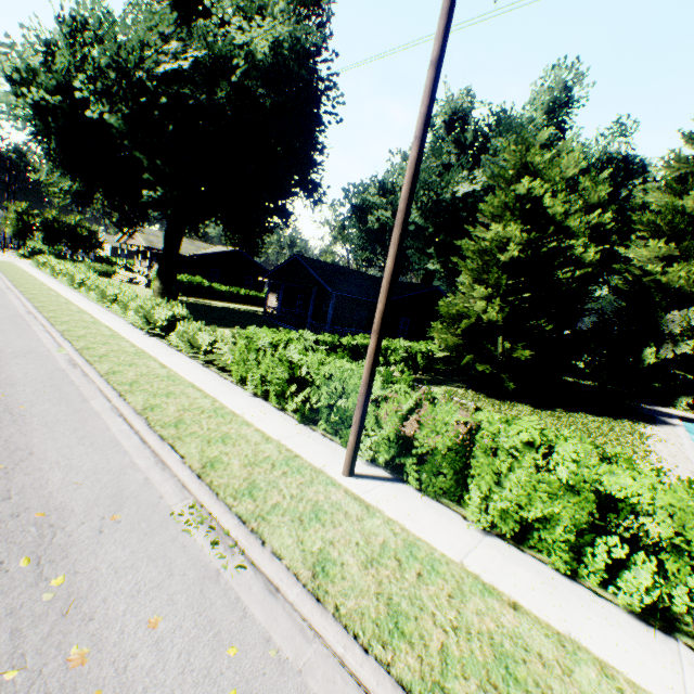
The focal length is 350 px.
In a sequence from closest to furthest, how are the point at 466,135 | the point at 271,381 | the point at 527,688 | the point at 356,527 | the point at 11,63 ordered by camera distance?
the point at 527,688 < the point at 356,527 < the point at 271,381 < the point at 11,63 < the point at 466,135

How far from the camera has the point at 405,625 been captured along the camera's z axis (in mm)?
3535

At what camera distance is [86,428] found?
248 inches

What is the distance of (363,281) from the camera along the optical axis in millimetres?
28547

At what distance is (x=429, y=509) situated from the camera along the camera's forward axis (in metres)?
5.77

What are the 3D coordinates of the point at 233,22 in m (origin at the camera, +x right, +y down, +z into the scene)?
(-4.95, -14.19, 15.16)

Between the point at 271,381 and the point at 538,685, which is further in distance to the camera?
the point at 271,381

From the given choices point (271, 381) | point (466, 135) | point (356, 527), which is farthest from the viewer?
point (466, 135)

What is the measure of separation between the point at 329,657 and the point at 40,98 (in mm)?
28474

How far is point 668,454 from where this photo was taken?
1277cm

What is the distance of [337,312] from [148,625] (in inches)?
1135

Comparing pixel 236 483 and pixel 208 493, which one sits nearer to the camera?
pixel 208 493

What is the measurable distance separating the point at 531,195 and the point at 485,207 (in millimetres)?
2013

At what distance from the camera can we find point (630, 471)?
4.93 m

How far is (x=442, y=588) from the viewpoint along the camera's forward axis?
13.5 ft

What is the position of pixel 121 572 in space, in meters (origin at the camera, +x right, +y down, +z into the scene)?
(-2.34, 2.34, 3.61)

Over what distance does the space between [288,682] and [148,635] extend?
130cm

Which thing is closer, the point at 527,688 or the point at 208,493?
the point at 527,688

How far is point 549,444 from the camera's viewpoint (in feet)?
18.4

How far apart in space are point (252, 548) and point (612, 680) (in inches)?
153

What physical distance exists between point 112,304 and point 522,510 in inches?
848

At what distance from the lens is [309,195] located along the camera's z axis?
36125 mm

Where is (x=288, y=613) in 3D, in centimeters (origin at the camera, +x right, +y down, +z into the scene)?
(-59, 272, 354)
